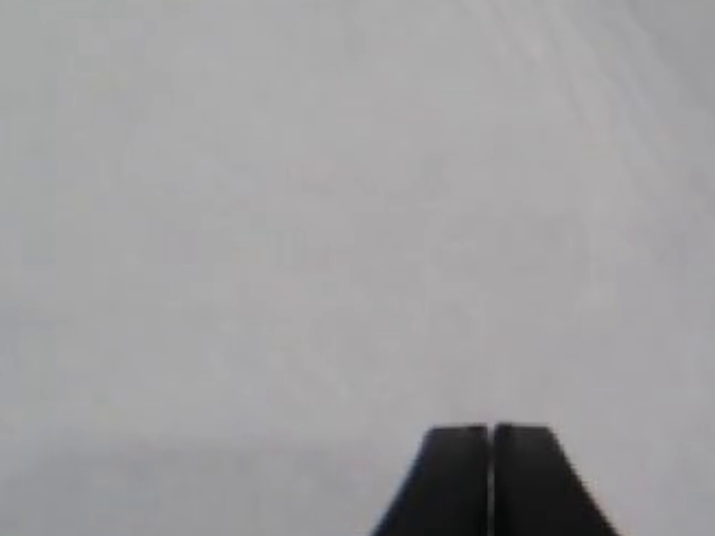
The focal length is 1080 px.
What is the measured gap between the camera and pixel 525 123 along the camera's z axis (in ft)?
0.894

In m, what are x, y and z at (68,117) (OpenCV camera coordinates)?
(-0.066, -0.035, 0.258)

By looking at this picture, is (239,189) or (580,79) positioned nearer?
(239,189)

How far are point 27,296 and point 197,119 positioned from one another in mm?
59

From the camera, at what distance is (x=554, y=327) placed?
0.781ft

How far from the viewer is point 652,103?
28.1cm

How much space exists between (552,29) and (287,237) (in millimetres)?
103

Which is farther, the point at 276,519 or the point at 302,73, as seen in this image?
the point at 302,73

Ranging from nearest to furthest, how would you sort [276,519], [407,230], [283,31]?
[276,519]
[407,230]
[283,31]

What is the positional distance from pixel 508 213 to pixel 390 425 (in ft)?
0.208

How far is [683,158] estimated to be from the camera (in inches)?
10.66

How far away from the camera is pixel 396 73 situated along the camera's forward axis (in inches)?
10.92

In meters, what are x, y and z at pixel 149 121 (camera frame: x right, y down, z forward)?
(-0.048, -0.035, 0.260)

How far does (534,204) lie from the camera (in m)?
0.258

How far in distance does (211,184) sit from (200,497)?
7.5 centimetres

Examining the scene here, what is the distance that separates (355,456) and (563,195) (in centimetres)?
8.6

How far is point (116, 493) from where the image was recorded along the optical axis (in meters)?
0.209

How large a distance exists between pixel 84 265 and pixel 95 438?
1.56 inches

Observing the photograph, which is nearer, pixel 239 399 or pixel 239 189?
pixel 239 399

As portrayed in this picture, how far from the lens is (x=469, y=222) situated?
25.3 cm

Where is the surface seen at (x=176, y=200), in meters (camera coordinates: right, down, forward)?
(-0.040, -0.015, 0.248)

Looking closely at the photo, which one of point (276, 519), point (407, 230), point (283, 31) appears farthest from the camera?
point (283, 31)

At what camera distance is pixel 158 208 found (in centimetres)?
24.6
